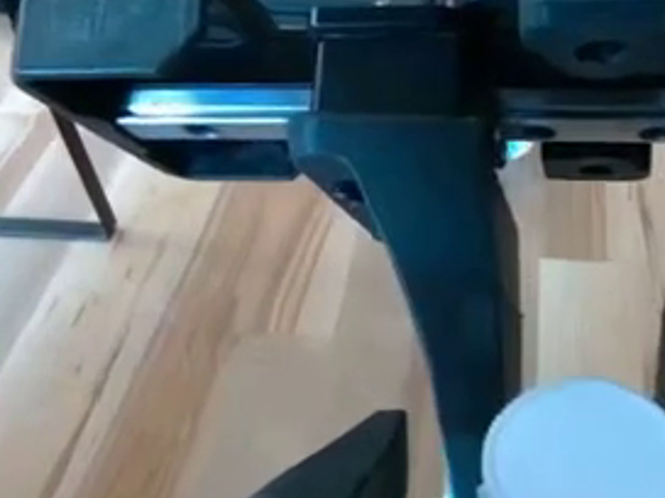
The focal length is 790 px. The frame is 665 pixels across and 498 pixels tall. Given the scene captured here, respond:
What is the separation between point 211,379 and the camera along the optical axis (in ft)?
1.100

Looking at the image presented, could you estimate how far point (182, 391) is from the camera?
13.08 inches

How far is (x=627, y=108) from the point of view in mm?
119

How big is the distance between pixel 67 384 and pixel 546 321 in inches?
7.83

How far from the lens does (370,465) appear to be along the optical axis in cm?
8.5

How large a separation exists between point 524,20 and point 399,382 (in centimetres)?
23.3

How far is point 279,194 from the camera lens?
416 millimetres

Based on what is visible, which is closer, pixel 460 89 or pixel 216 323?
pixel 460 89

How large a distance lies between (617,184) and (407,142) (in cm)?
31.0

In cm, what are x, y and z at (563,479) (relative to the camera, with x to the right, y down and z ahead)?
(2.7, 2.7, 8.9)

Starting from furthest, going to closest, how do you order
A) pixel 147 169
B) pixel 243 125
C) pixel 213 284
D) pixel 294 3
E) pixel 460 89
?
pixel 294 3 > pixel 147 169 > pixel 213 284 > pixel 243 125 > pixel 460 89

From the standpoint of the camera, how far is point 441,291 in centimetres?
11.9

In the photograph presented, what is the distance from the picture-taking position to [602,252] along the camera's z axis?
357mm

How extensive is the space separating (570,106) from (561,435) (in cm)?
5.6

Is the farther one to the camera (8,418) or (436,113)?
(8,418)

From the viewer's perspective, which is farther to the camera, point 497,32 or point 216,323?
point 216,323

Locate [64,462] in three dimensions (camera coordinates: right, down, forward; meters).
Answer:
(-0.098, 0.081, 0.316)

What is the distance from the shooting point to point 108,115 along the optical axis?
133 millimetres

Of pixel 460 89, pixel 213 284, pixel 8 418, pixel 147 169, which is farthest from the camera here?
pixel 147 169

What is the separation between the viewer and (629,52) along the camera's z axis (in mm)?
102

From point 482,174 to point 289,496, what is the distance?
55 millimetres

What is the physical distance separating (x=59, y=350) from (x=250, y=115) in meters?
0.257

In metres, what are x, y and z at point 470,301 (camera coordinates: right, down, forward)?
(0.021, 0.008, 0.118)
